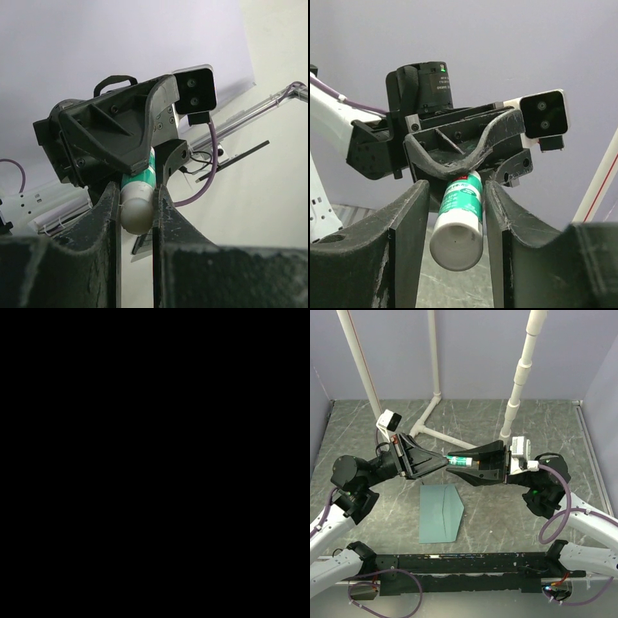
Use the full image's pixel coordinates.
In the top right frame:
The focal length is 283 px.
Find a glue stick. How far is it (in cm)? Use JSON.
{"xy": [461, 199], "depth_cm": 11.7}
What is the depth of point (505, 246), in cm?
7.4
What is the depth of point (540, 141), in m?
0.276
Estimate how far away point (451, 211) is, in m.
0.105
